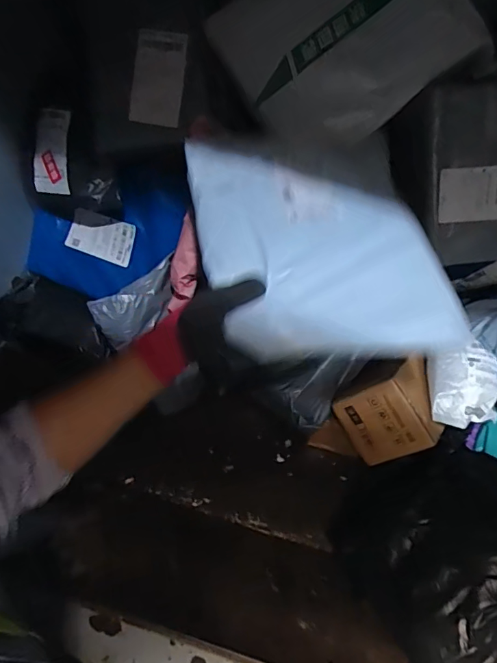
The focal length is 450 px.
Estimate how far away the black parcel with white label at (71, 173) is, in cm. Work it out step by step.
Edge pixels: (69, 110), (69, 220)
Physical span ≈ 18.2 cm
Span in the image = 220 - 110 = 110 px
Distance from the camera = focal length * physical span / span in the image = 450 * 18.2 / 110 = 74.5 cm
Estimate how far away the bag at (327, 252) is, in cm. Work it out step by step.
Edge pixels: (187, 142), (469, 340)
Physical span ≈ 40.3 cm
Span in the image = sqrt((469 - 187)^2 + (340 - 142)^2) = 345 px
Distance from the camera = focal length * physical span / span in the image = 450 * 40.3 / 345 = 52.6 cm
